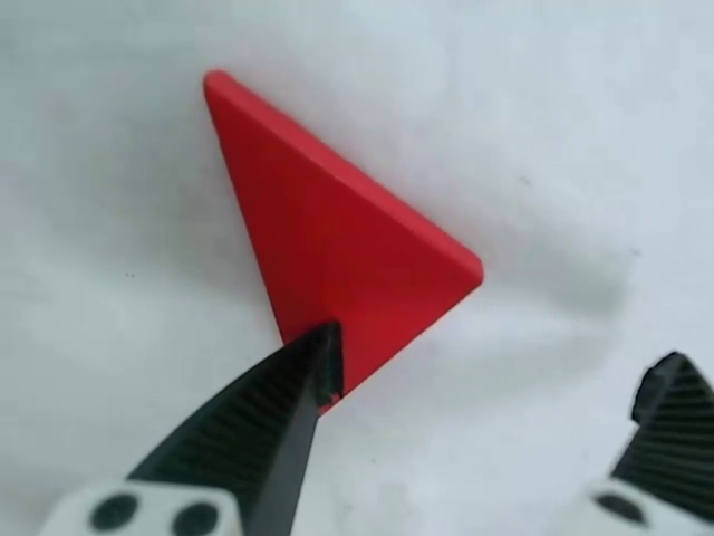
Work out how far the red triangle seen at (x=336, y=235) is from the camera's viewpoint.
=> approximately 4.1 in
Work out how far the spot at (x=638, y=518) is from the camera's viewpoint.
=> approximately 2.7 in
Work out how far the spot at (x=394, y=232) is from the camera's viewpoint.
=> approximately 4.1 in
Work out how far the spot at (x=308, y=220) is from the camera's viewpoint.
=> approximately 4.1 in
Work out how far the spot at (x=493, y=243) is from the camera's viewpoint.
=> approximately 4.2 in
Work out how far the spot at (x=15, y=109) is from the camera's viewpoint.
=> approximately 3.9 in
